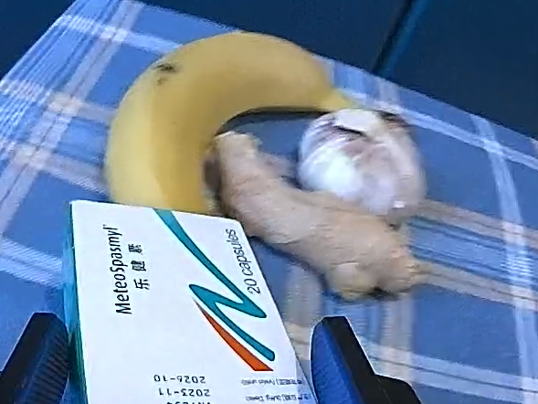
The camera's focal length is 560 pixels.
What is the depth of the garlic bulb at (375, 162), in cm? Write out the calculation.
Actual size ≈ 5.4 cm
Edge pixels: (302, 134), (425, 182)
Size in the image = √((425 - 302)² + (182 - 134)²) = 132 px
Depth = focal length × actual size / size in the image = 560 × 5.4 / 132 = 22.9 cm
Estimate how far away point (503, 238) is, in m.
0.242
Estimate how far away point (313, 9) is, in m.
0.488
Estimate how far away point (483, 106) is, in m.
0.600
